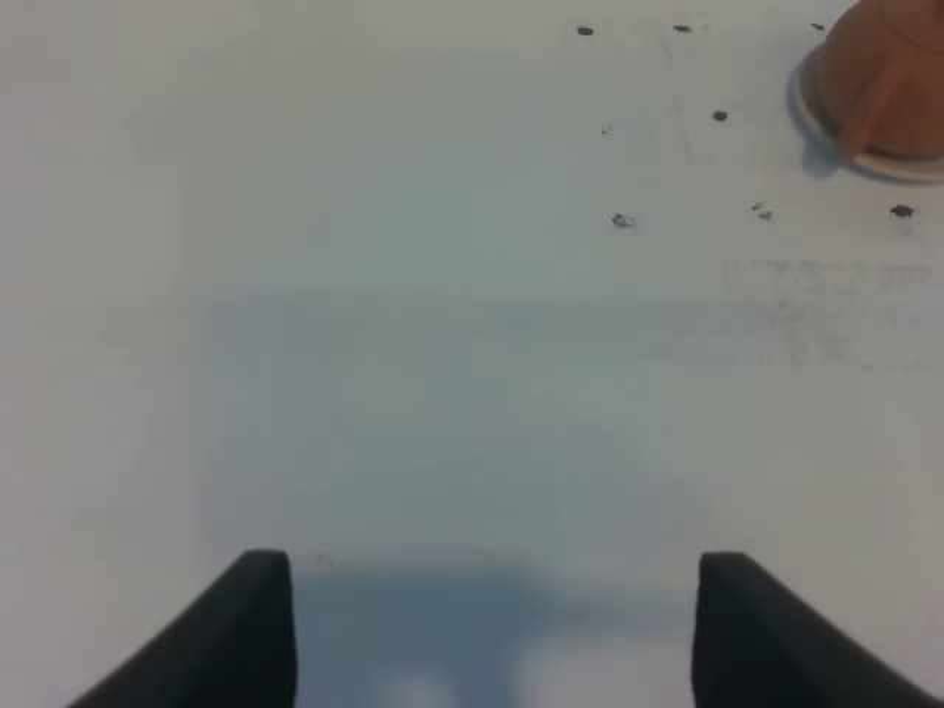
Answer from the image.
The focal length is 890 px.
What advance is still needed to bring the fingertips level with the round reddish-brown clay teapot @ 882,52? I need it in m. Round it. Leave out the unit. 0.33
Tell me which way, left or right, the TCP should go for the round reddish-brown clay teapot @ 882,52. right
